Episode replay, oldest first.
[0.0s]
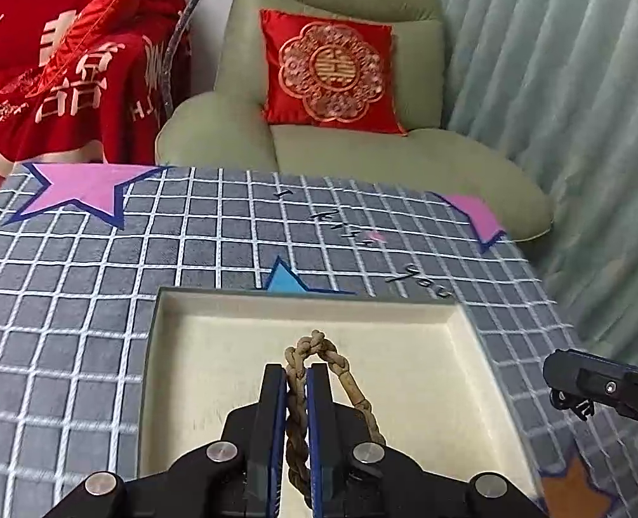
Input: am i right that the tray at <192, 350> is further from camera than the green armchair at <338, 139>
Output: no
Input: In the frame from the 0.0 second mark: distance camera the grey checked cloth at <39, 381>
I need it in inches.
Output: 9 inches
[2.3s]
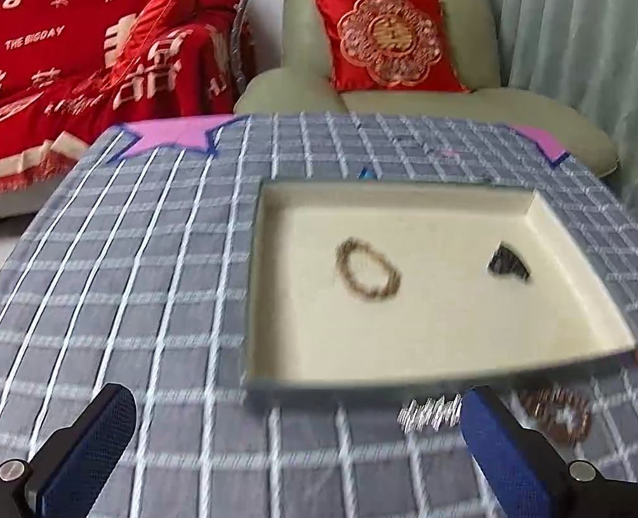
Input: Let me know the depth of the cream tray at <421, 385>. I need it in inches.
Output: 8 inches
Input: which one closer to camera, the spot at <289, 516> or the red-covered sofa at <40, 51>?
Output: the spot at <289, 516>
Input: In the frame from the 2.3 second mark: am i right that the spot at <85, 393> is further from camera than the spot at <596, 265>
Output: no
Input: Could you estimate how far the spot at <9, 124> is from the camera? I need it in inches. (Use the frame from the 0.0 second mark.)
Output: 28 inches
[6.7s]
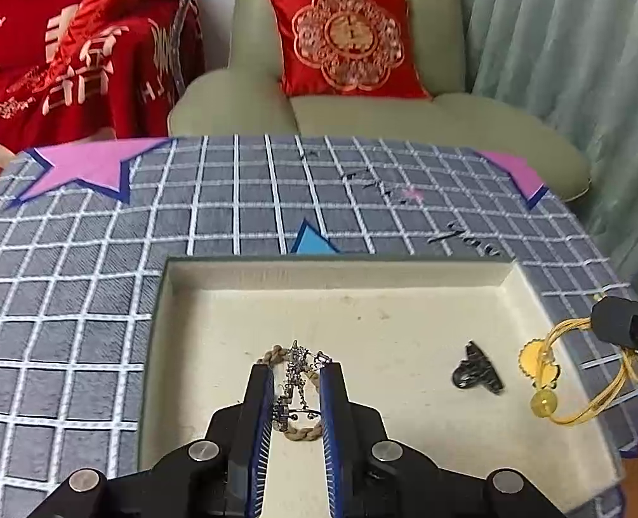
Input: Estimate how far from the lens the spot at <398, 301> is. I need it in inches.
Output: 12 inches
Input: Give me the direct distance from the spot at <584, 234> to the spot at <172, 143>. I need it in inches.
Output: 22 inches
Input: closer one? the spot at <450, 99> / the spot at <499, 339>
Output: the spot at <499, 339>
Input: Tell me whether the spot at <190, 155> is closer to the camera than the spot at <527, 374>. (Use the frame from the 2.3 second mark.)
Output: no
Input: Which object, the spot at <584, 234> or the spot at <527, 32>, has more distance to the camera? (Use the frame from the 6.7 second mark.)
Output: the spot at <527, 32>
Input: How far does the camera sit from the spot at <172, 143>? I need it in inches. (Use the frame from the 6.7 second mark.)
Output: 18 inches
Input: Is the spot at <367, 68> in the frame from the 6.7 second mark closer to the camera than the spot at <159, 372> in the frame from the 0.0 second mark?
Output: no
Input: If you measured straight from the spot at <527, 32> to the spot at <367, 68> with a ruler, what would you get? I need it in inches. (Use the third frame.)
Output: 22 inches
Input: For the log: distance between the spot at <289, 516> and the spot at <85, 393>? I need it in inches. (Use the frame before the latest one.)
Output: 6 inches
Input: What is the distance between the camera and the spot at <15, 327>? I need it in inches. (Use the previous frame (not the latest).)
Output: 10 inches
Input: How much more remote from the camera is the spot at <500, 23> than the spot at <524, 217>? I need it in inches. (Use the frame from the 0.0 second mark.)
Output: 7 inches
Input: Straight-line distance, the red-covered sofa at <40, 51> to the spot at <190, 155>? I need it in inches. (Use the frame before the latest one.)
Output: 56 inches
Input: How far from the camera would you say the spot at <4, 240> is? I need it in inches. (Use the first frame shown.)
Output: 13 inches
